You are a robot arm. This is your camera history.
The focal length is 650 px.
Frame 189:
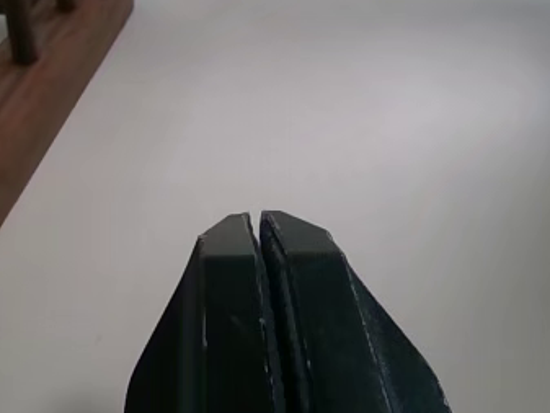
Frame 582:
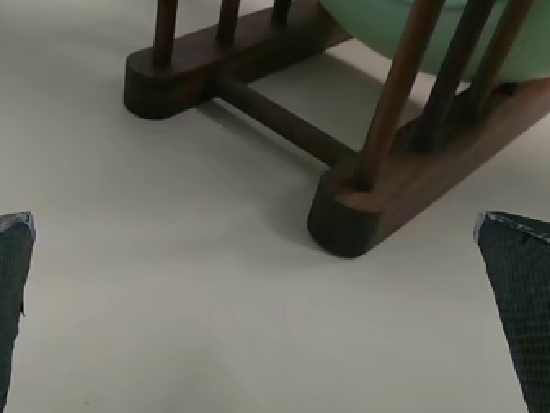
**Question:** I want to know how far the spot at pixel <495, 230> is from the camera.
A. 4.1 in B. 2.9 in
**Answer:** A.

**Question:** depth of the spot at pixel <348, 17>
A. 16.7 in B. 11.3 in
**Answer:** B.

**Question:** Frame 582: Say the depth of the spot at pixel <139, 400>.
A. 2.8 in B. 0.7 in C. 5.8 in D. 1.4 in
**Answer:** C.

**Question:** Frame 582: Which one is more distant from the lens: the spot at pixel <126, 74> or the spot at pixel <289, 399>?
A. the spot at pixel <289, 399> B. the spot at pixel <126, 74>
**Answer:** B.

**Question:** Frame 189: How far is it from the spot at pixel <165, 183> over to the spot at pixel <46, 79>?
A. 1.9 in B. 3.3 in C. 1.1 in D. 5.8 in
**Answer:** A.

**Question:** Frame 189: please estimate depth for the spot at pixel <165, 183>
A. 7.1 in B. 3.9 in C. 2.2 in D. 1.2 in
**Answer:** A.

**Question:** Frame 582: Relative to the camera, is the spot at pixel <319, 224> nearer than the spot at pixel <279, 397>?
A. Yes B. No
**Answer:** B.

